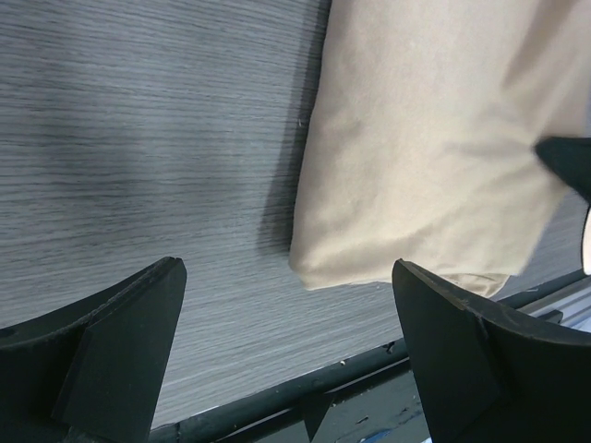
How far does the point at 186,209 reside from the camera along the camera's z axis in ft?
0.58

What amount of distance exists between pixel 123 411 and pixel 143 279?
38mm

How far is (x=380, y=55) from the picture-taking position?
0.596 feet

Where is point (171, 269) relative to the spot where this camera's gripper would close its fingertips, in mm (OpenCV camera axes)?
(-42, -1, -18)

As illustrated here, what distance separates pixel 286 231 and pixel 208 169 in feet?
0.20

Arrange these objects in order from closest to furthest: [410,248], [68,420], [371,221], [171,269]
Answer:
1. [68,420]
2. [171,269]
3. [371,221]
4. [410,248]

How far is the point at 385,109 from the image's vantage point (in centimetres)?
19.1

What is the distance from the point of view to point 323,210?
0.632 ft

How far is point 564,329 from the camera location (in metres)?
0.08

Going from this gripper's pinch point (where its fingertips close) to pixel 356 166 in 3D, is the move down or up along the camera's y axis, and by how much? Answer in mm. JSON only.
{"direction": "up", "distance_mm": 48}

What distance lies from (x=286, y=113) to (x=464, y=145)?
120 mm

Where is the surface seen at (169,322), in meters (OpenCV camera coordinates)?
(-0.046, 0.036, 0.130)

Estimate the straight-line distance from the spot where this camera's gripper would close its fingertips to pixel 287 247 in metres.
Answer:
0.07

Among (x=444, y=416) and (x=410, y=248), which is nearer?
(x=444, y=416)

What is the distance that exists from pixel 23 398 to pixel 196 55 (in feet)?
0.47

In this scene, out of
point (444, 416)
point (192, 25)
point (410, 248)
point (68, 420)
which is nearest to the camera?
point (68, 420)

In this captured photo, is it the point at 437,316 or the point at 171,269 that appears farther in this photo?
the point at 171,269

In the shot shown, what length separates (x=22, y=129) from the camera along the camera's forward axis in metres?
0.13

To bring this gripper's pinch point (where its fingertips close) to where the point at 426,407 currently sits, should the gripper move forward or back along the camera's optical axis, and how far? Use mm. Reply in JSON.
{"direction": "back", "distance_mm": 36}

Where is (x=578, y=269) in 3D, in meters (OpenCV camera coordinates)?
(0.412, 0.068, 0.523)

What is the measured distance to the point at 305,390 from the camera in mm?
292

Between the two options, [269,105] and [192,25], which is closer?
[192,25]

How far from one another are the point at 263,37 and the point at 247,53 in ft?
0.04

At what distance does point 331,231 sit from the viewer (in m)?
0.20

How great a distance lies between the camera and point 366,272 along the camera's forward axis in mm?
222

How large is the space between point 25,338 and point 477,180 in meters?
0.26

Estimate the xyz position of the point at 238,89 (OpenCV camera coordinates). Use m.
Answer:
(-0.028, -0.065, 0.175)
